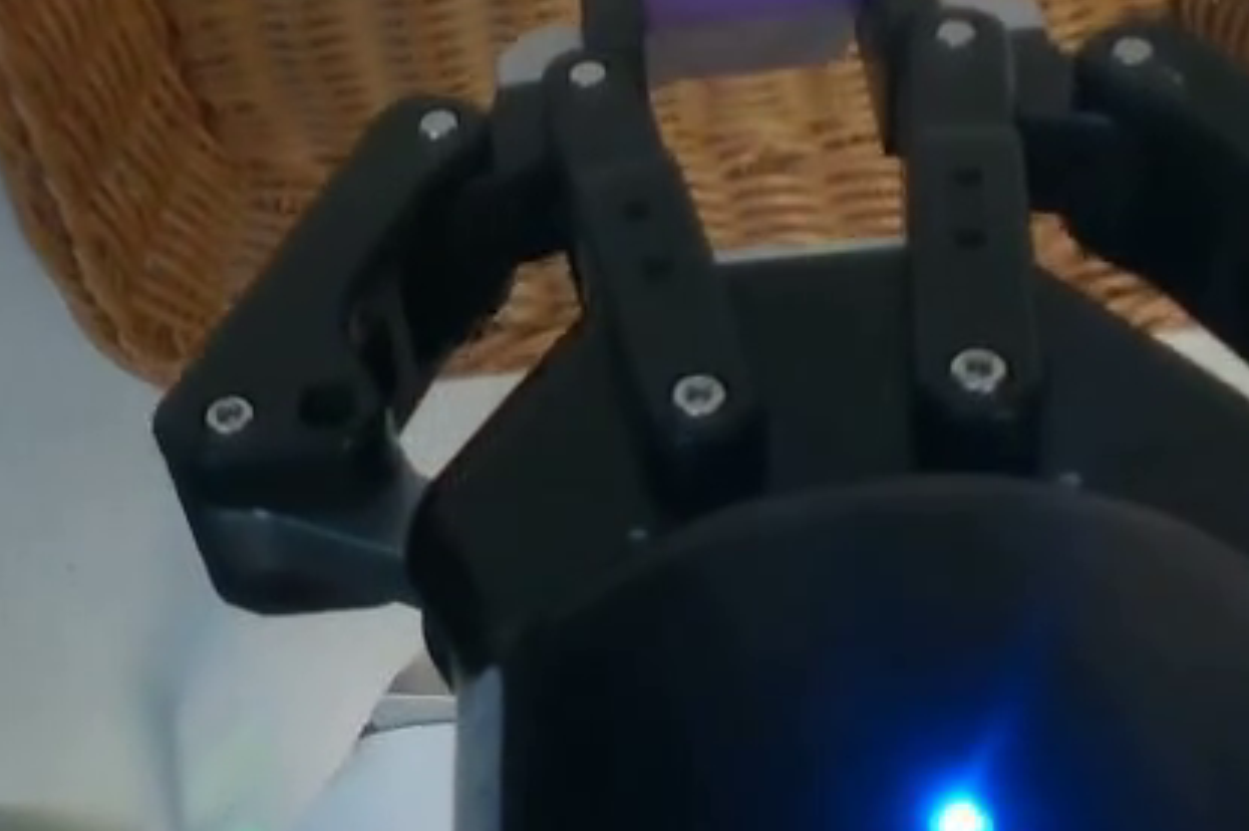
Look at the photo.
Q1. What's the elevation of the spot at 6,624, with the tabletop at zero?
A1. Approx. 0.0cm.

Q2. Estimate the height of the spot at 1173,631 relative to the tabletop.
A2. Approx. 30.9cm.

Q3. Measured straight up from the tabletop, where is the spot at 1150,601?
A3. Approx. 30.7cm.

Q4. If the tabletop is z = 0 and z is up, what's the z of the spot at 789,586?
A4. Approx. 30.6cm.

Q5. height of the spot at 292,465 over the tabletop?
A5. Approx. 27.9cm.

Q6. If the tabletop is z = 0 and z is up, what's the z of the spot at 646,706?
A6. Approx. 31.3cm.

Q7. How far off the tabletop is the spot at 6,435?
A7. Approx. 0.0cm.

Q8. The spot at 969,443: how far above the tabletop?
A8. Approx. 28.7cm.

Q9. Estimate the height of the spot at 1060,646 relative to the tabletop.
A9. Approx. 31.2cm.

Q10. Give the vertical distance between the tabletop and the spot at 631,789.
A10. Approx. 31.8cm.

